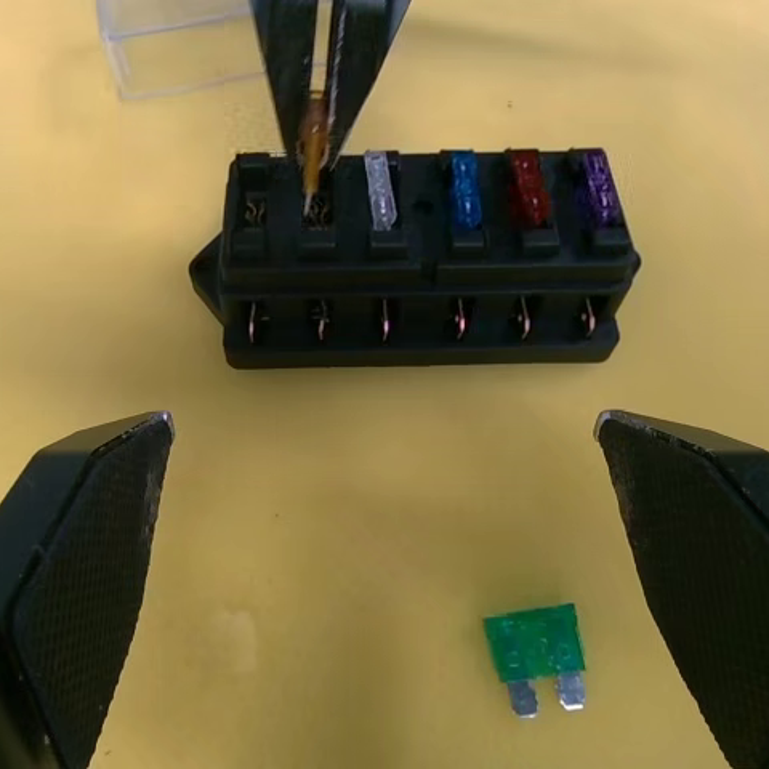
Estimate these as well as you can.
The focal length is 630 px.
Query: Viewed in portrait after an anticlockwise quarter-turn, does the green fuse lie toward the bottom or top?
Result: Top
Query: If the camera had to face away from the green fuse, which way would it rotate, left or right?
Result: Left
